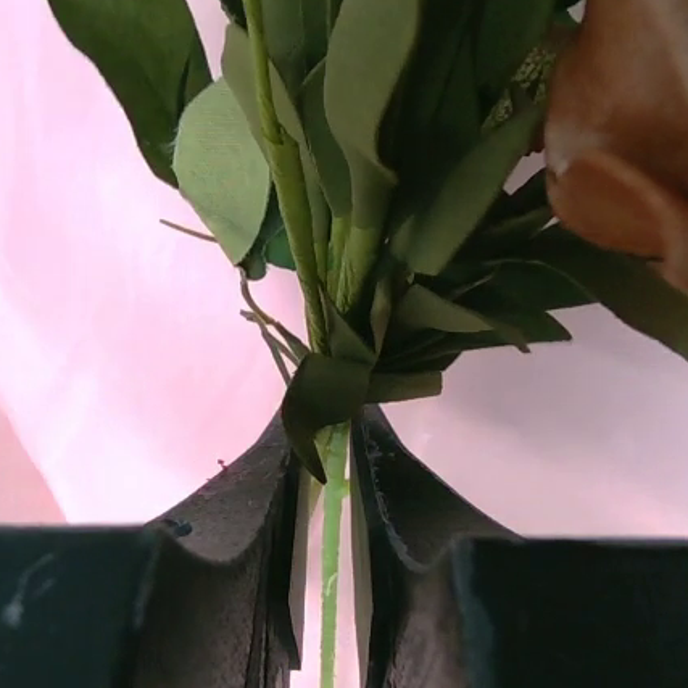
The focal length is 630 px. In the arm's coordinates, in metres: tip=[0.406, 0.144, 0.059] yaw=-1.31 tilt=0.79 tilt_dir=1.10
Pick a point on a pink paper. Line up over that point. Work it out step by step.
Pink paper: pixel (76, 371)
Spot straight below the gripper: (417, 352)
Offset right in the picture ≈ -0.172 m
Offset up in the picture ≈ -0.055 m
Picture right, in the arm's axes = (cos(yaw), sin(yaw)) = (cos(-1.31), sin(-1.31)) = (0.258, -0.966)
Picture up, in the arm's axes = (-sin(yaw), cos(yaw)) = (0.966, 0.258)
Move = offset right × picture right + offset up × picture up = -0.172 × (0.258, -0.966) + (-0.055) × (0.966, 0.258) = (-0.098, 0.152) m
Goal = tip + move = (0.406, 0.144) + (-0.098, 0.152) = (0.308, 0.296) m
Length of the move = √((-0.098)² + 0.152²) = 0.181 m
Already lined up (within 0.02 m)? 0.181 ≥ 0.02, so no
